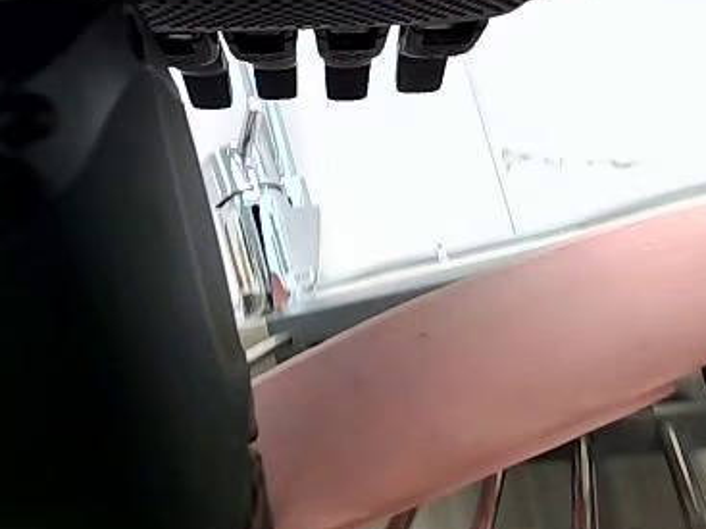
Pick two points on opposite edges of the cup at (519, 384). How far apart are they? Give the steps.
Real size: about 3.8 cm
Edges: (473, 275), (547, 449)
Size in pixels = sqrt((547 - 473)^2 + (449 - 275)^2) = 189 px
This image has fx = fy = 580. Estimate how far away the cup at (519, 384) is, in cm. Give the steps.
Depth = focal length * real size / size in pixels = 580 * 3.8 / 189 = 11.7 cm
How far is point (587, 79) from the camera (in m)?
0.38
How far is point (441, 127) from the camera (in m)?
0.42
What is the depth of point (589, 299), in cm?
12.1
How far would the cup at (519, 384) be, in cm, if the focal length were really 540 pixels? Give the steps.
Depth = focal length * real size / size in pixels = 540 * 3.8 / 189 = 10.9 cm
